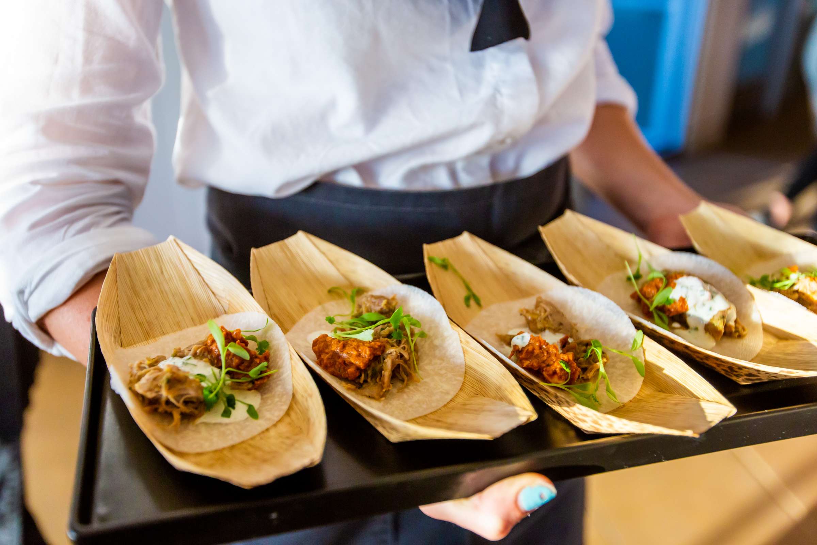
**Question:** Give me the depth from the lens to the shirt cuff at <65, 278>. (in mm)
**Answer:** 511mm

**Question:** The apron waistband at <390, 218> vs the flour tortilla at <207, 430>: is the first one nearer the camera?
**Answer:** nope

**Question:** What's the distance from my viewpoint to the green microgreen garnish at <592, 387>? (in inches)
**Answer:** 18.9in

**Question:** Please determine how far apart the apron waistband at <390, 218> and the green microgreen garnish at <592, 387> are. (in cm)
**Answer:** 20.5cm

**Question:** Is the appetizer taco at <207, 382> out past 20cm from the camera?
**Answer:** yep

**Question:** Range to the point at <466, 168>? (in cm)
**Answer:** 60.7cm

